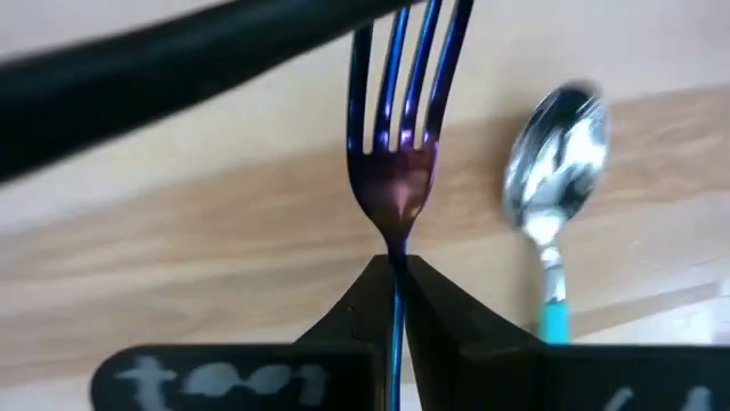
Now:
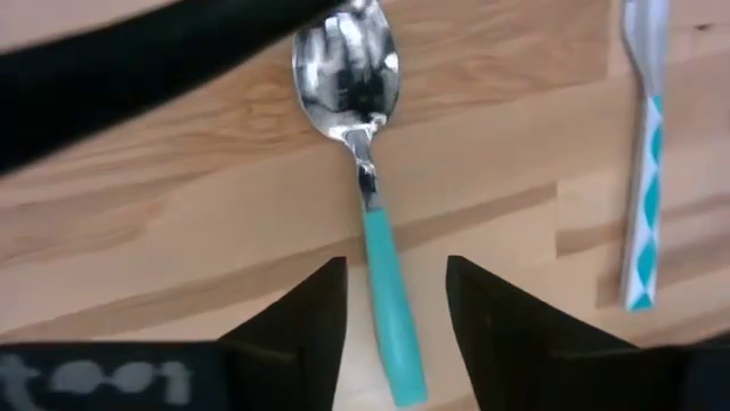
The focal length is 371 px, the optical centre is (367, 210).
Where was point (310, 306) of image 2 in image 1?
on the gripper
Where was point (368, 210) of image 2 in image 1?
[548, 303]
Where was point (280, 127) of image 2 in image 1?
[472, 214]
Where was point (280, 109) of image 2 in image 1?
[475, 197]
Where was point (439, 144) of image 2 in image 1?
[614, 237]
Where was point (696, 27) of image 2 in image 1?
out of view
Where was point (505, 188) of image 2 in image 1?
[669, 283]
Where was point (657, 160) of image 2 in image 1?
out of view
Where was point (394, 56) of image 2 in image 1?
[596, 155]
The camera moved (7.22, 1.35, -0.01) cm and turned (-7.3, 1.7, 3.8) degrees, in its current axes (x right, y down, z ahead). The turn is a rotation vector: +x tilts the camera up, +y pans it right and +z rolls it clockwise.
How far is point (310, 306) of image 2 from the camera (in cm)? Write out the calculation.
Same point in image 1: it moves with the camera, so can't triangulate
Depth by eye ≈ 7.3 cm
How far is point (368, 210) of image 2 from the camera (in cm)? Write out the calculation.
Same point in image 1: (548, 303)
Lens distortion: small
Without the rotation = (548, 303) rotated by (7.3, -1.7, -3.8) degrees = (535, 242)
Shift in x = 535 − 368 = 167 px
Pixels from centre = 535 − 367 = 168 px
Depth = (focal length × move right − pixels from centre × move ahead) / shift = (371 × 7.22 − 168 × (-0.01)) / 167 = (2678.62 − (-1.68)) / 167 = 2680.3 / 167 = 16.0 cm
